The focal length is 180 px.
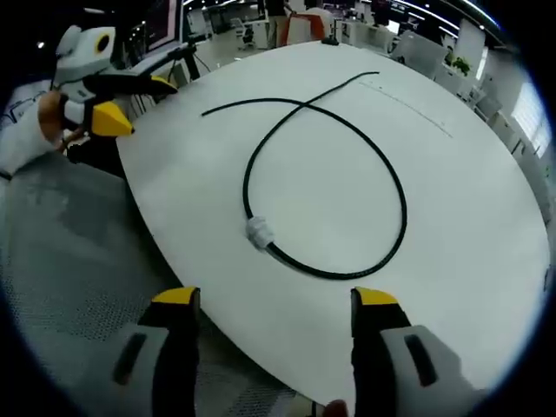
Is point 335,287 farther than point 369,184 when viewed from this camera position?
No

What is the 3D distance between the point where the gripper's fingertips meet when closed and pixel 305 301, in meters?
0.05

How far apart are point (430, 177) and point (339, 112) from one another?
20.1cm

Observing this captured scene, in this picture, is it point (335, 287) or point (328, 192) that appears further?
point (328, 192)

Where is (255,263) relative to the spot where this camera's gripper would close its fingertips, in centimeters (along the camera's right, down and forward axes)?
(-2.7, -0.5, 5.7)

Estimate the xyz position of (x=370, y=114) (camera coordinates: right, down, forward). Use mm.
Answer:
(183, -187, 292)

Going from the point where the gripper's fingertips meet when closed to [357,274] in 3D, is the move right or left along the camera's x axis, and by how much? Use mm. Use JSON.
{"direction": "right", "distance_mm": 77}

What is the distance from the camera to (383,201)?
0.666ft

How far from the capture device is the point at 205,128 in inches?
11.85

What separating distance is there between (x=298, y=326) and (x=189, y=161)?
27.2 cm

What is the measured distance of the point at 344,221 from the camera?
196mm

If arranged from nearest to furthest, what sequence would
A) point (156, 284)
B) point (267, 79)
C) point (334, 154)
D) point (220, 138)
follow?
1. point (156, 284)
2. point (334, 154)
3. point (220, 138)
4. point (267, 79)

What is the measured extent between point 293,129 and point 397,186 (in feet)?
0.60

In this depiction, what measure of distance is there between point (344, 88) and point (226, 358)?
1.752 ft

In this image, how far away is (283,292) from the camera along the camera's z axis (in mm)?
166

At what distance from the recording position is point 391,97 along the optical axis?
0.33 metres

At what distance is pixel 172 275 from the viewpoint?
8.01 inches

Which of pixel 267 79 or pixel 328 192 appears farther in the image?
pixel 267 79

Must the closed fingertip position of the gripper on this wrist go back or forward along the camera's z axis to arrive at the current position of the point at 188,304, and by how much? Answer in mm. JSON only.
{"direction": "back", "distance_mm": 59}

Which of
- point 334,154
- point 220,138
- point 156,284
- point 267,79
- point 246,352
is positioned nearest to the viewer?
point 246,352

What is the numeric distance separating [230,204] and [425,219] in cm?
25.7

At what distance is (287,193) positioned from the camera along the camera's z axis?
21.9cm

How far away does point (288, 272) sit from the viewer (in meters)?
0.17

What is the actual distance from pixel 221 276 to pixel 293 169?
15.7cm

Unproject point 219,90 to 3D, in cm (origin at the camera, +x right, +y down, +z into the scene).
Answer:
(-14.8, -30.1, 37.8)

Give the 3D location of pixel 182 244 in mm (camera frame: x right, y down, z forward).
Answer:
(-114, 43, 197)

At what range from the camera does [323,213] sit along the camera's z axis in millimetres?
203
